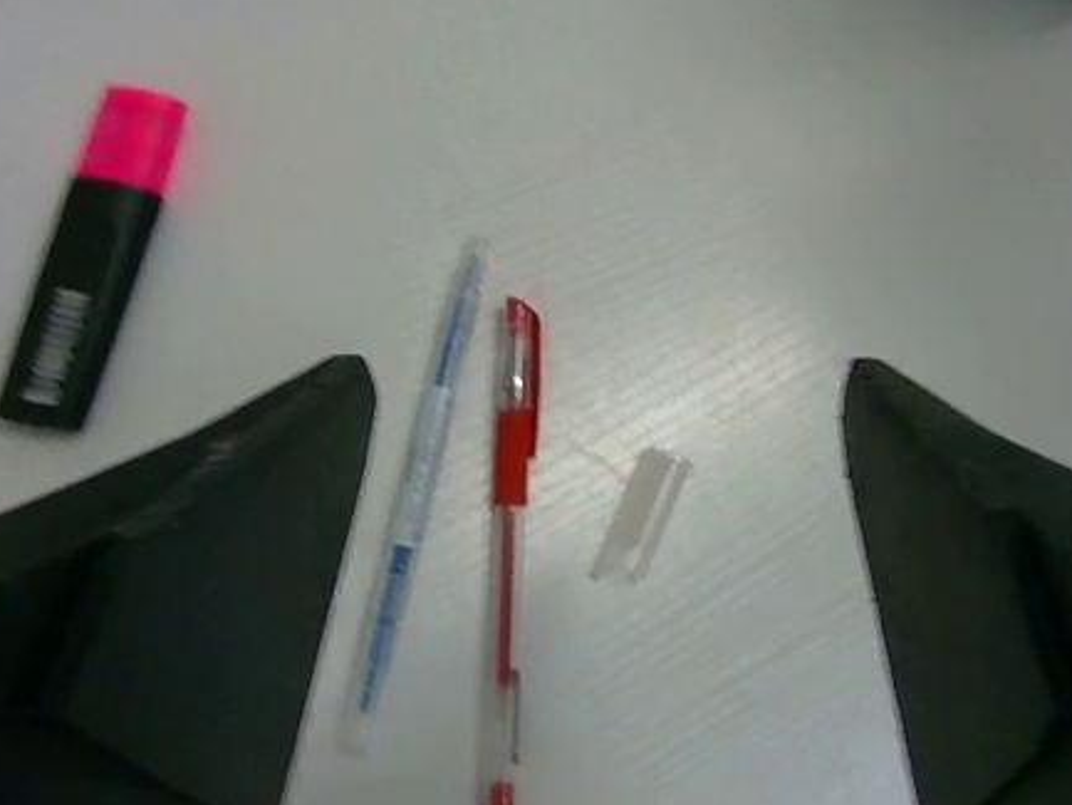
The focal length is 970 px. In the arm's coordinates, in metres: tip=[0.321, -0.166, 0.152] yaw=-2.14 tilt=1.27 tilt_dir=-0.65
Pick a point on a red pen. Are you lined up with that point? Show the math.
Red pen: pixel (521, 325)
Where the gripper would land, going straight down: (500, 511)
Error right in the image ≈ 0.004 m
Error up in the image ≈ 0.057 m
Image right, in the arm's axes = (cos(yaw), sin(yaw)) = (cos(-2.14), sin(-2.14)) = (-0.539, -0.842)
Image up, in the arm's axes = (-sin(yaw), cos(yaw)) = (0.842, -0.539)
Move = error right × image right + error up × image up = 0.004 × (-0.539, -0.842) + 0.057 × (0.842, -0.539) = (0.046, -0.034) m
Goal = tip + move = (0.321, -0.166) + (0.046, -0.034) = (0.367, -0.200) m
Distance to move = √(0.046² + (-0.034)²) = 0.057 m
Lined up (within 0.02 m)? 0.057 ≥ 0.02, so no
